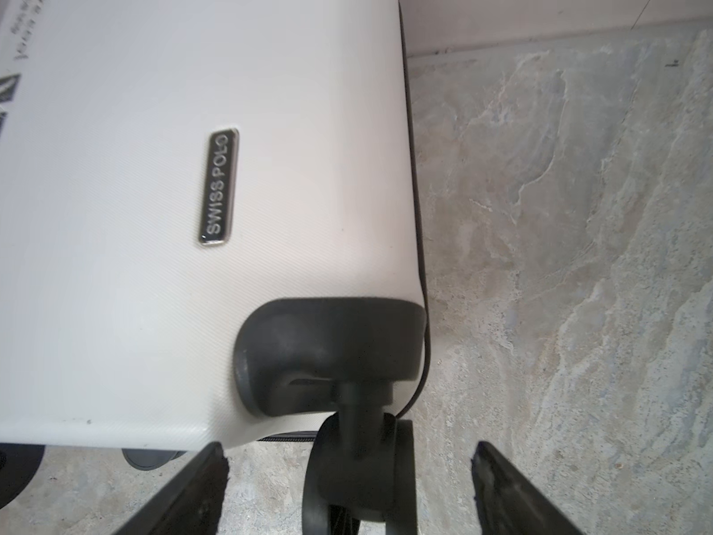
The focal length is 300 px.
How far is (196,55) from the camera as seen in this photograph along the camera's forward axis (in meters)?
0.162

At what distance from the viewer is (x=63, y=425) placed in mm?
112

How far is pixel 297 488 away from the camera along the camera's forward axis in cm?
28.1

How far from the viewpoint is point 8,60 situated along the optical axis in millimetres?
188

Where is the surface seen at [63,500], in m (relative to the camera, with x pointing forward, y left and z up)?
(0.315, 0.343, -0.254)

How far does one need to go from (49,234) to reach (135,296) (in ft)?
0.215

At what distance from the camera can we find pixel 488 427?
0.897ft

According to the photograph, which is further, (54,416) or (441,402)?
(441,402)

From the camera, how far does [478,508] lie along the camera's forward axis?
3.32 inches

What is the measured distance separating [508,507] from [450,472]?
23.8 centimetres

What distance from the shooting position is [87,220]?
5.51 inches

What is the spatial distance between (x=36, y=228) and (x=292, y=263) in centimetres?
13.9

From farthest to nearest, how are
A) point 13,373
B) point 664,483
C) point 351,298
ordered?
point 664,483, point 13,373, point 351,298

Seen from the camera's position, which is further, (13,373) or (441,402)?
(441,402)

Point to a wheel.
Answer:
(360, 468)

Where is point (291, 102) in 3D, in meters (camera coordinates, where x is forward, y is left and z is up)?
(0.142, 0.031, 0.071)

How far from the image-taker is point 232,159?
13.7 cm

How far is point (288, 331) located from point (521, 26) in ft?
1.565
